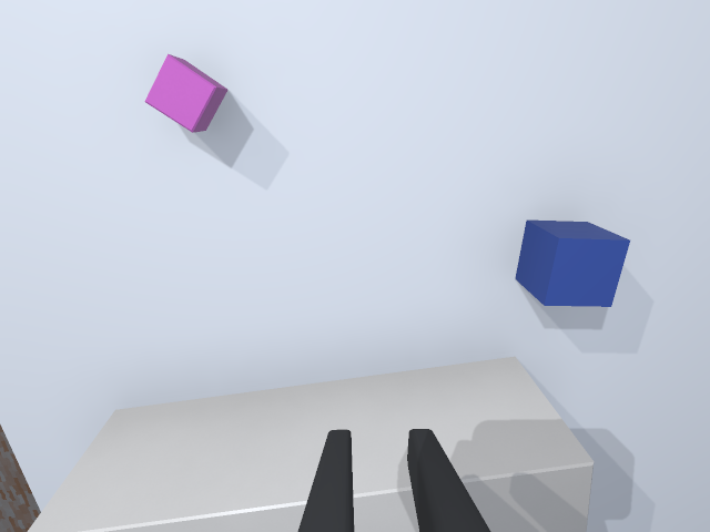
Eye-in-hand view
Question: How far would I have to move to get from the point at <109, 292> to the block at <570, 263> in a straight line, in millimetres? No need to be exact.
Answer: The block at <570, 263> lies at a distance from the point at <109, 292> of about 202mm.

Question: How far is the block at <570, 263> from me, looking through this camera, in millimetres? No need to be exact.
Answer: From where the picture was taken, the block at <570, 263> is about 167mm away.

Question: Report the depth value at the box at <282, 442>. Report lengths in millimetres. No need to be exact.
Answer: Looking through the camera, the box at <282, 442> is about 177mm away.

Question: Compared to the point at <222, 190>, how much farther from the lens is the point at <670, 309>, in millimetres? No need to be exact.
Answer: Along the optical axis, the point at <670, 309> is offset behind the point at <222, 190> by 33mm.

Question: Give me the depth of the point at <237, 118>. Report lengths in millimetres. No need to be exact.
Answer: The camera is separated from the point at <237, 118> by 168mm.

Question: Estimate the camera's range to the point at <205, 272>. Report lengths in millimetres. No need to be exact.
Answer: From the look of it, the point at <205, 272> is 191mm from the camera.

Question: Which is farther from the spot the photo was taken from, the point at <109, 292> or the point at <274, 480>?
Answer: Comparing the point at <274, 480> and the point at <109, 292>, the more distant object is the point at <109, 292>.

